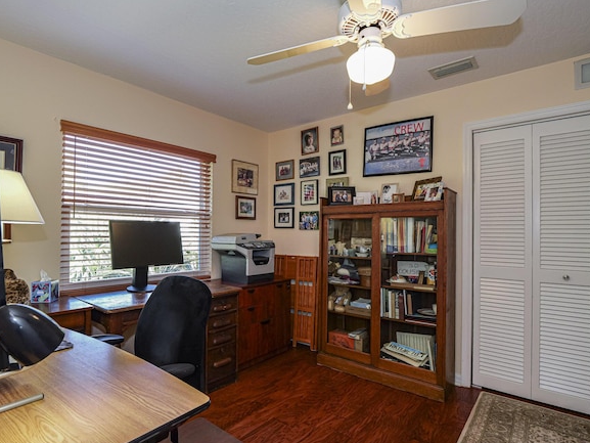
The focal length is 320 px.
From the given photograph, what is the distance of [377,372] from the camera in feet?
9.11

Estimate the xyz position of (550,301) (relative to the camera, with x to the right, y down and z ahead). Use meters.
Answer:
(1.95, 0.61, 2.49)

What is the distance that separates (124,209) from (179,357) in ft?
5.41

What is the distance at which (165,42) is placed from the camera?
7.01ft

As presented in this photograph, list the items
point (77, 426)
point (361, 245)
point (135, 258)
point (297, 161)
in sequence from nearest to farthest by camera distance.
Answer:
point (77, 426)
point (135, 258)
point (361, 245)
point (297, 161)

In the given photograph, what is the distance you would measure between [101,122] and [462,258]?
327 centimetres

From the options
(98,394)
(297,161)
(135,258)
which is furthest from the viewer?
(297,161)

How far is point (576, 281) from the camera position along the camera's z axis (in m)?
2.41

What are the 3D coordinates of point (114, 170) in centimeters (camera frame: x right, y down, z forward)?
(-155, -44, 267)

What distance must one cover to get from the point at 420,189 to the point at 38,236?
9.99 feet

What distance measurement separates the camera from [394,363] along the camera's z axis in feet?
8.96

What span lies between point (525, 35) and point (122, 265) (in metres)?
3.23

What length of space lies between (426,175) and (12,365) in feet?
10.1

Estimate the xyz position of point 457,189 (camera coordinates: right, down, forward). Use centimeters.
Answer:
(144, -28, 287)

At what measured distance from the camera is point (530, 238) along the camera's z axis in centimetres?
258

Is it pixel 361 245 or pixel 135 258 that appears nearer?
pixel 135 258

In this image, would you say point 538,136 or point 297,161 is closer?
point 538,136

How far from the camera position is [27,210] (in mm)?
1732

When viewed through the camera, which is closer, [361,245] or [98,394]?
[98,394]

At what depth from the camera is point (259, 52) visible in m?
2.28

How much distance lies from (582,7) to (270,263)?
9.41 feet

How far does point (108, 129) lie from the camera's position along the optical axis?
2603 millimetres

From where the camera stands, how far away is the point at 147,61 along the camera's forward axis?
237cm
